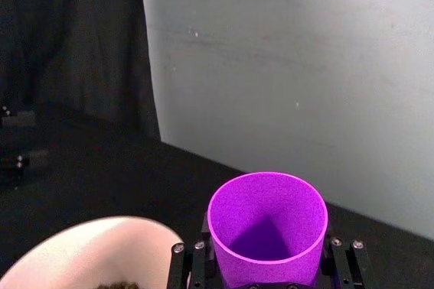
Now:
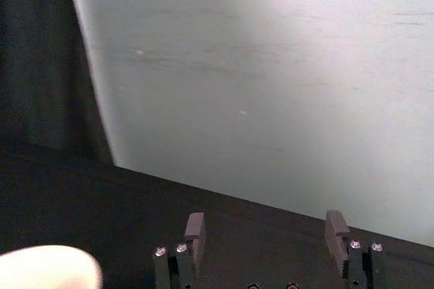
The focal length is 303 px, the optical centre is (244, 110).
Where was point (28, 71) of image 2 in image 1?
[90, 45]
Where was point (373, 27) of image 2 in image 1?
out of view
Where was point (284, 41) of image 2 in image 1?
[351, 34]
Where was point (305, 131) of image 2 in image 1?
[362, 130]
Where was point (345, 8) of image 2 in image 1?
[426, 3]
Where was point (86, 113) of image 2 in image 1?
[140, 90]
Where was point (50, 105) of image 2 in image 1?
[107, 80]
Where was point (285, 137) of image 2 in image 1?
[340, 134]
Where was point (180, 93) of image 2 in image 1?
[233, 79]
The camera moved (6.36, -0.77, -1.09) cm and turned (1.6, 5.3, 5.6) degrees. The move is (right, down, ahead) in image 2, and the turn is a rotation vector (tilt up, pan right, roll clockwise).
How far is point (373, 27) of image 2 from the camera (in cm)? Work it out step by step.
Match in image 1: out of view, so can't triangulate
Estimated depth ≈ 59.5 cm
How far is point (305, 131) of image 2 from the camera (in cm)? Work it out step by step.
Match in image 1: (362, 130)
Lens distortion: small
Corrected for the turn = (362, 130) rotated by (-1.6, -5.3, -5.6) degrees = (333, 128)
Parallax in x = 333 - 305 = 28 px
Pixels from centre = 333 - 244 = 89 px
Depth = (focal length * move right - pixels from centre * move ahead) / parallax = (303 * 6.36 - 89 * (-1.09)) / 28 = (1927.08 - (-97.01)) / 28 = 2024.09 / 28 = 72.3 cm
